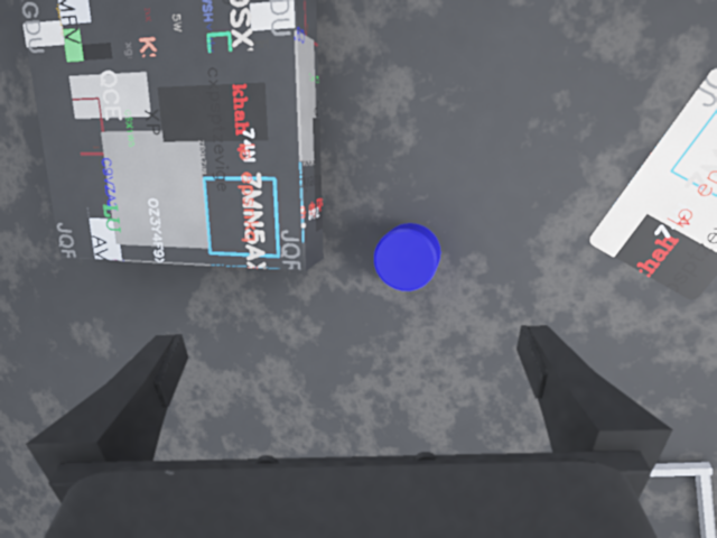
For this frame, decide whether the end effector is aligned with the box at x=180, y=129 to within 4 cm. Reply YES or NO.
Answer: NO
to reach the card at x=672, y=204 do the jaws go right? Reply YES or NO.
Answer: YES
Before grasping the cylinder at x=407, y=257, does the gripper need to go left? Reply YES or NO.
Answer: NO
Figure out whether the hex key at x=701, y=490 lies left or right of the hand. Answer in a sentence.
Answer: Relative to the gripper, the hex key at x=701, y=490 is on the right.
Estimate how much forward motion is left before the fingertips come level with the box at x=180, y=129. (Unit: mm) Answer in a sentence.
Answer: The approach depth from the fingertips to the box at x=180, y=129 is about 115 mm.
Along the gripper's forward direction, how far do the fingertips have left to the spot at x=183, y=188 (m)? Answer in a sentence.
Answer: Only counting the approach direction, the spot at x=183, y=188 is forward of the fingertip plane by 0.106 m.
